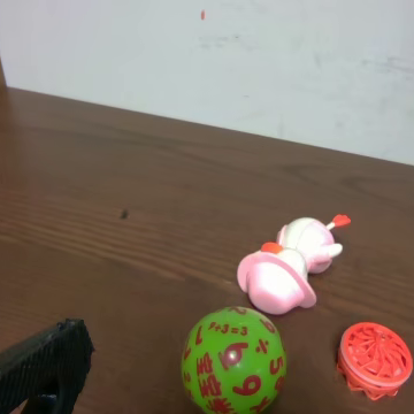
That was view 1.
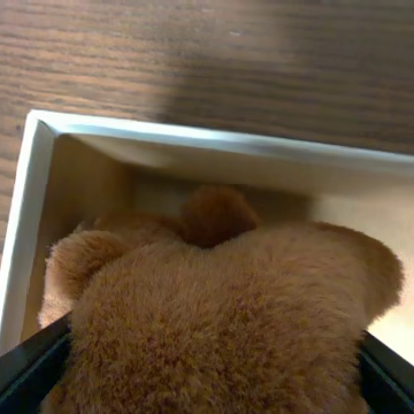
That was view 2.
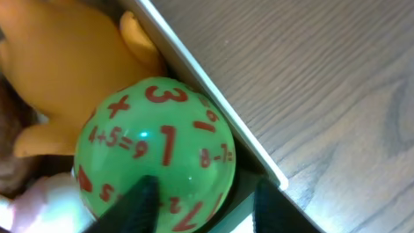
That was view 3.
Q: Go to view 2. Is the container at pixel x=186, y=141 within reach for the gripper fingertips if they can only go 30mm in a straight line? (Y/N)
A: N
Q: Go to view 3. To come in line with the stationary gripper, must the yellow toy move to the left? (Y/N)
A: N
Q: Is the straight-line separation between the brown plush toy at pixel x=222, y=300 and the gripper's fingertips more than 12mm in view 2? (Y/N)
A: Y
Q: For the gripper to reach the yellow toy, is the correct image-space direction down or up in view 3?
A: up
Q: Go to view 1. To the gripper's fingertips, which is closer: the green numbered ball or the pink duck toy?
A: the green numbered ball
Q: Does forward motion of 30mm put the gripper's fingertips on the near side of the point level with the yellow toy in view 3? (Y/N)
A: Y
